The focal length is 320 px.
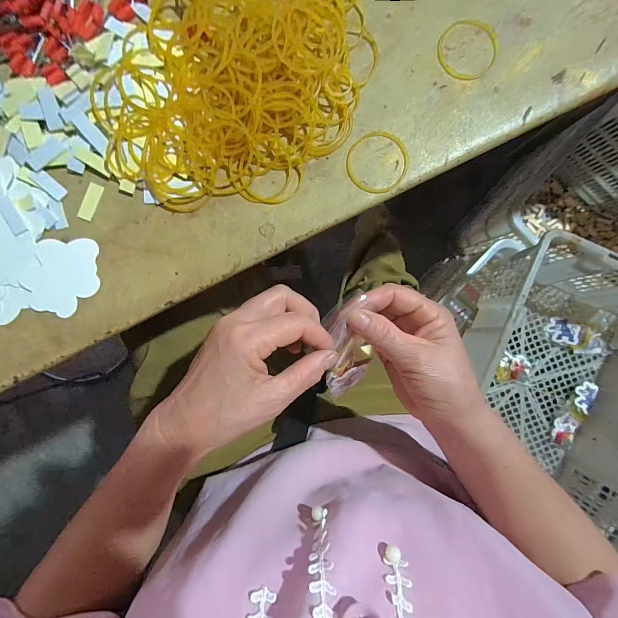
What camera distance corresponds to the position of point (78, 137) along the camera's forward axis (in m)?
0.244

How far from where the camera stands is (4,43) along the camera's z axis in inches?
9.51

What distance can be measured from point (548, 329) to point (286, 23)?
736mm

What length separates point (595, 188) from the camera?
0.904 m

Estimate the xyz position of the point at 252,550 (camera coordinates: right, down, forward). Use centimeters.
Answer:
(-3.9, 16.8, 22.5)

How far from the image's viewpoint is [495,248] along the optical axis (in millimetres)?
685

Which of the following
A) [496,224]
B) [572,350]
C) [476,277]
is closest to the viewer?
[572,350]

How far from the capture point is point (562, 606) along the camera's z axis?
20.3 cm

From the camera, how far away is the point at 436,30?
25.7 cm

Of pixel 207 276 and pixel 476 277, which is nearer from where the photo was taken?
pixel 207 276

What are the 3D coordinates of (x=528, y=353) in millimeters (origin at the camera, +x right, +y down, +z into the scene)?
(469, 96, 691)

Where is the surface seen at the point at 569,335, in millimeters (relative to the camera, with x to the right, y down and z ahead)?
(540, 56, 669)

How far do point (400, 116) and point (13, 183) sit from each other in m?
0.304

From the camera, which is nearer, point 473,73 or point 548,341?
point 473,73

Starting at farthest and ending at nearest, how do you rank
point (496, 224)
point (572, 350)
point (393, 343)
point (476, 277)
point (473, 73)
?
point (476, 277), point (496, 224), point (572, 350), point (473, 73), point (393, 343)

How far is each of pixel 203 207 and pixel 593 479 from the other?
0.855m

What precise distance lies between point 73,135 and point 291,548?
0.342m

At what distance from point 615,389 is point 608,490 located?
192 millimetres

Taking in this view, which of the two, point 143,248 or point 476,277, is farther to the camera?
point 476,277

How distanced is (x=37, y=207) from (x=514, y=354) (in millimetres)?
803

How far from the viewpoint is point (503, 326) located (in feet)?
1.747

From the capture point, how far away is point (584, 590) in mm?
245

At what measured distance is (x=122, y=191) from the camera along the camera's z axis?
0.250 metres
